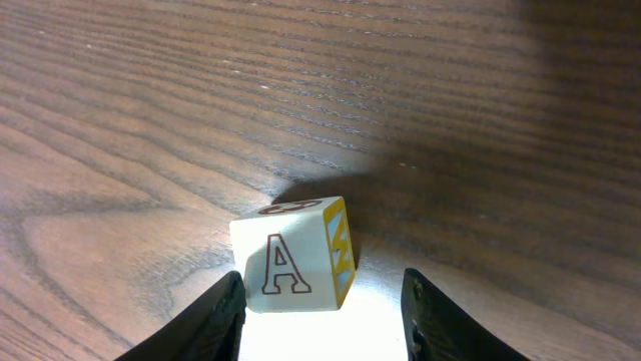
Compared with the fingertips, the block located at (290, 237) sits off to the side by 0.7 centimeters to the left.
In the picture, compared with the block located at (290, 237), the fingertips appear lower.
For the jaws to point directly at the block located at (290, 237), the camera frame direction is up.
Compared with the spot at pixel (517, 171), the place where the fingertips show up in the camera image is lower.
